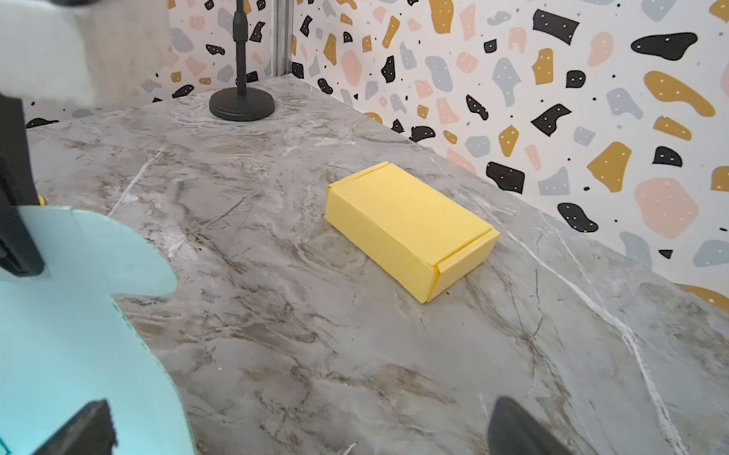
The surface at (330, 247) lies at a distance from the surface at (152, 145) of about 31.8 cm.
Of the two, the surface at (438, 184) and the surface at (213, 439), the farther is the surface at (438, 184).
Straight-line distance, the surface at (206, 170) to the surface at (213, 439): 33.9 cm.
